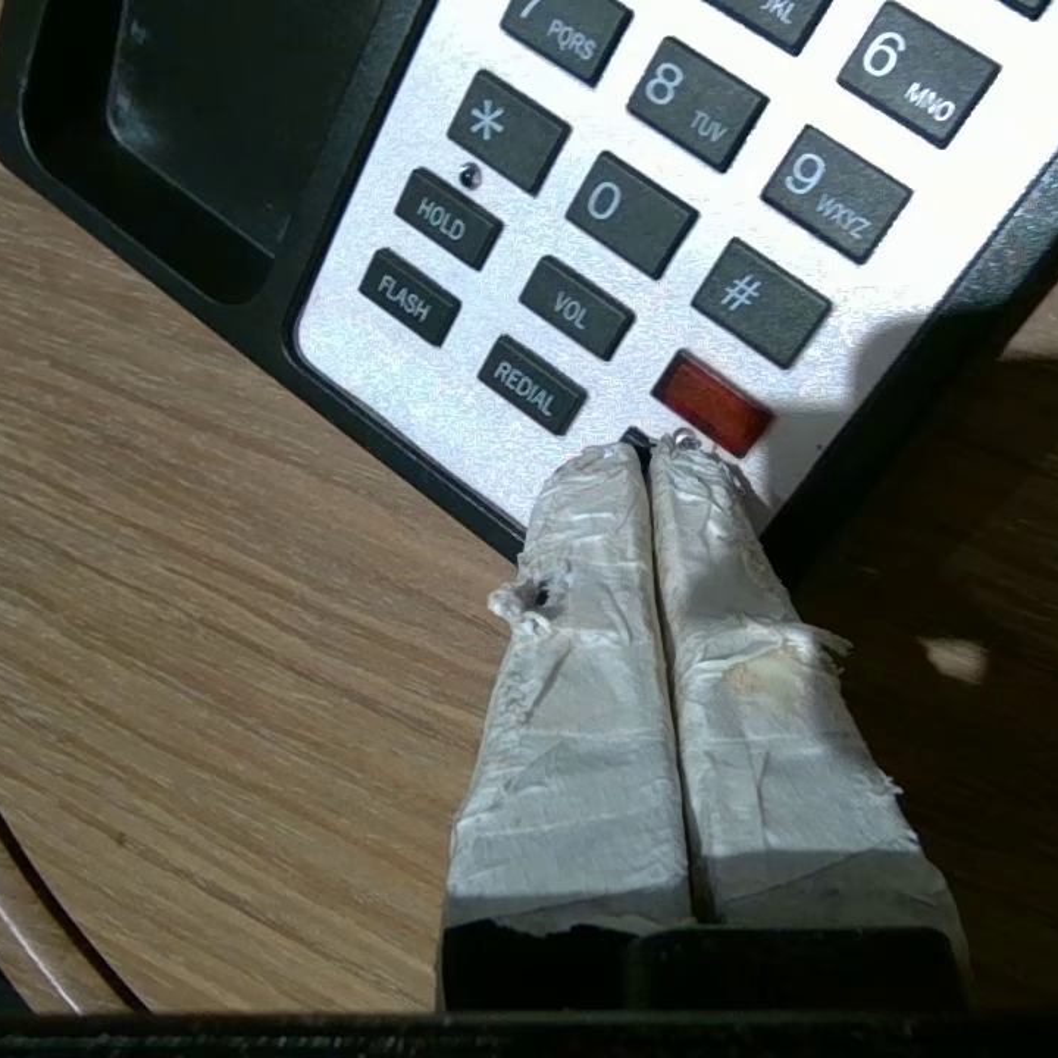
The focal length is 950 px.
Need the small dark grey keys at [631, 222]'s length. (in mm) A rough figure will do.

From one end to the other, the small dark grey keys at [631, 222] is roughly 15mm.

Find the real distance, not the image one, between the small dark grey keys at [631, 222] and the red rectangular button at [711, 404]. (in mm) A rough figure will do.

The distance of the small dark grey keys at [631, 222] from the red rectangular button at [711, 404] is about 25mm.

